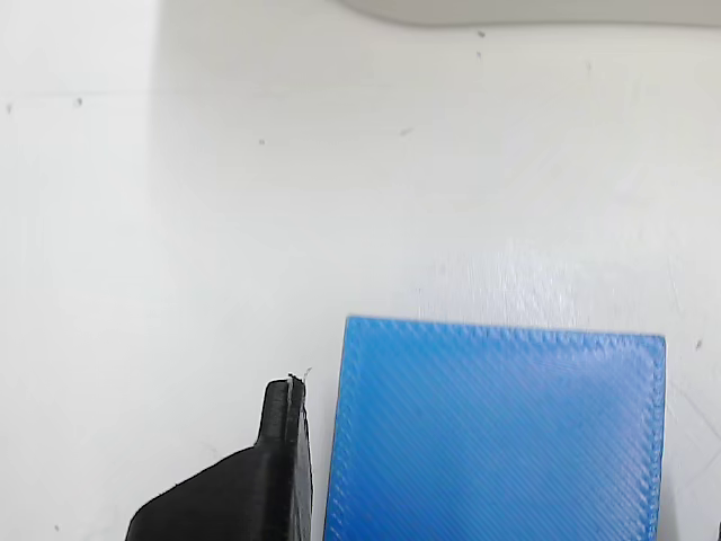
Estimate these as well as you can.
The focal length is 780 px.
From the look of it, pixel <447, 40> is 22 cm from the camera.
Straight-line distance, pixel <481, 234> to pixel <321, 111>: 6 cm.
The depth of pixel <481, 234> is 20 cm.
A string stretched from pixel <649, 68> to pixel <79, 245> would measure 18 cm.
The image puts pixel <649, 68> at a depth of 22 cm.
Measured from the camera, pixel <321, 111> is 22 cm away.
